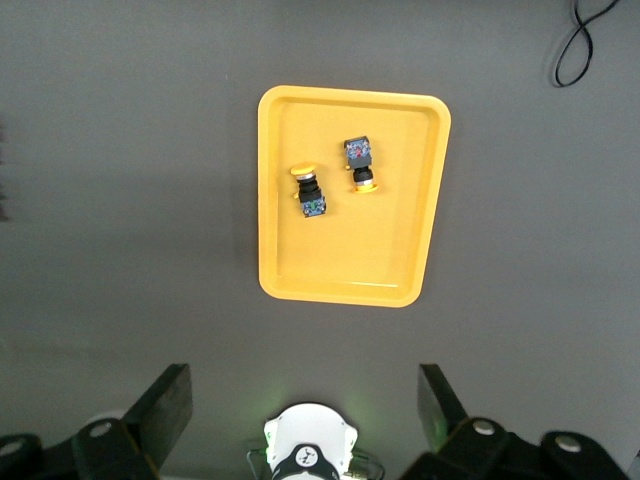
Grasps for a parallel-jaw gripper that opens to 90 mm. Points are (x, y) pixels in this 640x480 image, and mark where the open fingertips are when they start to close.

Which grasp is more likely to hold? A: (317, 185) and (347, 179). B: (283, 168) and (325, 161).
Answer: B

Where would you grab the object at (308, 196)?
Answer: [[289, 193], [327, 183]]

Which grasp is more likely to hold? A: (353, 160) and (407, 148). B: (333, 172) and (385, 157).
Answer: B

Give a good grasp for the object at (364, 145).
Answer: [[339, 166], [378, 159]]

